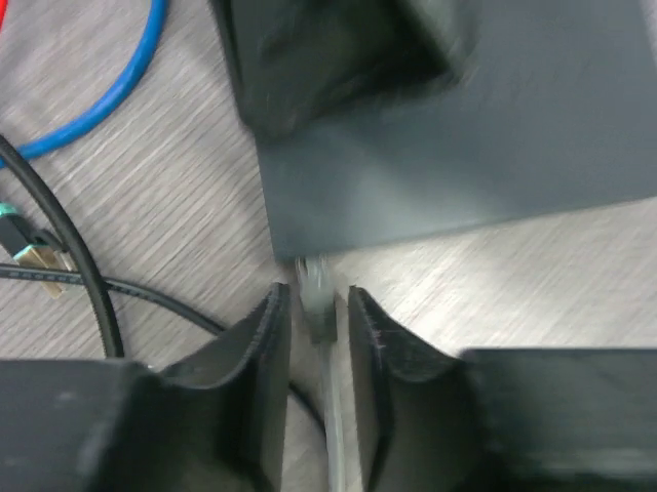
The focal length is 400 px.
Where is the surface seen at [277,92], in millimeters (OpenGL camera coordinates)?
(-14, 43, -111)

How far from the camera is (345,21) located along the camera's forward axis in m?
0.088

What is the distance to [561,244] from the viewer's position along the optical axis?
16.8 cm

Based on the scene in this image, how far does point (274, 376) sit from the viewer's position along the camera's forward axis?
9.4 cm

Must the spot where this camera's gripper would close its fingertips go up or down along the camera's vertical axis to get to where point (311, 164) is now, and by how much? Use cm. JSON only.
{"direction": "up", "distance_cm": 4.7}

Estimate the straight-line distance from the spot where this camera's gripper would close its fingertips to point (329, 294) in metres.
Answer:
0.005

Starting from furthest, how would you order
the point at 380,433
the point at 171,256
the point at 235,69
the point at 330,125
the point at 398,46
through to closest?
1. the point at 171,256
2. the point at 330,125
3. the point at 235,69
4. the point at 398,46
5. the point at 380,433

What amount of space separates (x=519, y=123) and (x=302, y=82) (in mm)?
84

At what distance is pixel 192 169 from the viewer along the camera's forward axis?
6.53 inches

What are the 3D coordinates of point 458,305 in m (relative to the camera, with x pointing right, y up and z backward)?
(0.052, -0.024, -0.164)

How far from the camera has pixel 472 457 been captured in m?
0.036

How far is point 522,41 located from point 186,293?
0.527 ft

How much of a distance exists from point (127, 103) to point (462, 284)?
15.8cm

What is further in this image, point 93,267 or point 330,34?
point 93,267

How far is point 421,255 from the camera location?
0.542ft

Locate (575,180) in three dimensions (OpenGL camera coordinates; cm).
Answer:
(8.8, 2.4, -14.3)

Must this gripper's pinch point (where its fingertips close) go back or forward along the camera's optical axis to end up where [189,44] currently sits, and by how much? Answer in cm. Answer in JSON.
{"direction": "forward", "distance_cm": 2.2}

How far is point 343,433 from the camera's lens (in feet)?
0.516

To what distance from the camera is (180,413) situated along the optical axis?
0.044 metres

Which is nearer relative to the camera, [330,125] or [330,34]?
[330,34]

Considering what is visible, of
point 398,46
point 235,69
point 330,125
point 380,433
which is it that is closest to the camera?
point 380,433

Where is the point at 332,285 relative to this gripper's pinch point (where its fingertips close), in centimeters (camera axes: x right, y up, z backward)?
(0.4, 0.4, -0.7)

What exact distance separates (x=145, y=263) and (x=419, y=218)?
0.356 ft

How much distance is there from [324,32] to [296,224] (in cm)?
6.5

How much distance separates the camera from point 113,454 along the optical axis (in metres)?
0.031

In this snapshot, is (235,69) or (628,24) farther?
(628,24)

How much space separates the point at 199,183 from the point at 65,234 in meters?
0.052
